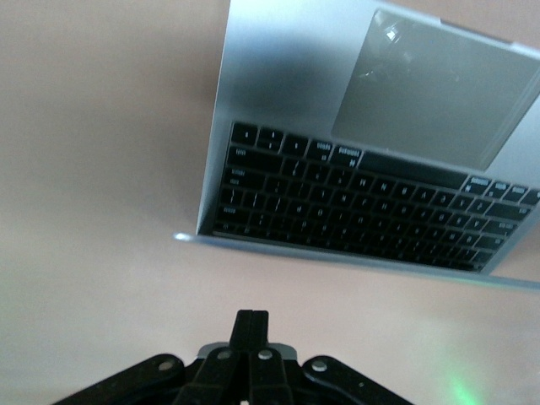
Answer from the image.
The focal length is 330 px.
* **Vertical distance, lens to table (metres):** 0.226
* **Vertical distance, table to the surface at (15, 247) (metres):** 0.000
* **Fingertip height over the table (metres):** 0.128
